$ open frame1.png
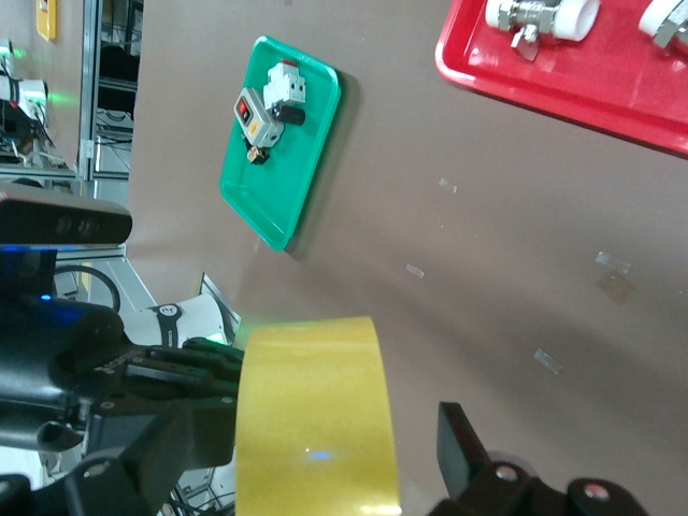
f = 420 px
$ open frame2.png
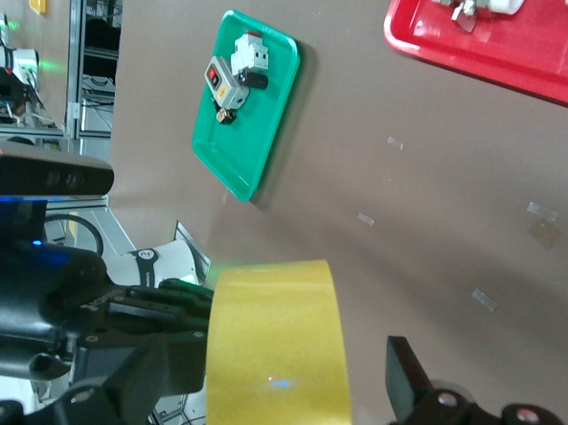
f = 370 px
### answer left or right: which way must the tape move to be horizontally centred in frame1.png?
Left.

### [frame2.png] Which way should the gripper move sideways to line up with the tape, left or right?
Right.

